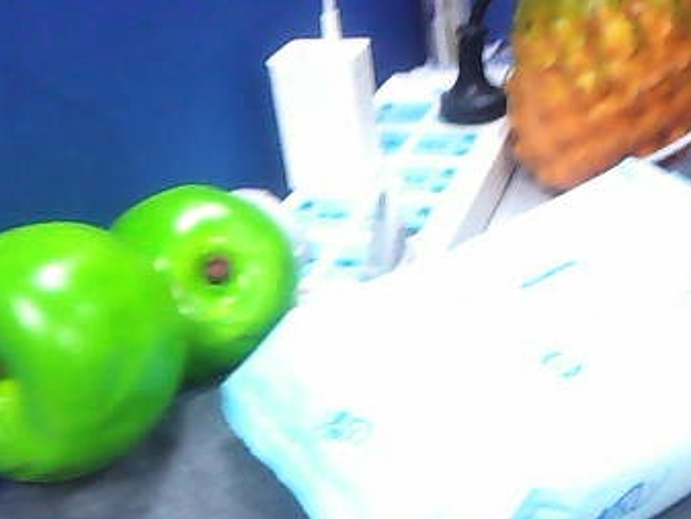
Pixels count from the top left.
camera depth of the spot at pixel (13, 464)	28.3 cm
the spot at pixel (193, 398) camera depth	34.0 cm
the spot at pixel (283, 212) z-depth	42.8 cm
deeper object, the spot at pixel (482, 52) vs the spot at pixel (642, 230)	the spot at pixel (482, 52)
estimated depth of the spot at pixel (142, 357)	28.2 cm
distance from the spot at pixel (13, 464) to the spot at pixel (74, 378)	4.1 cm
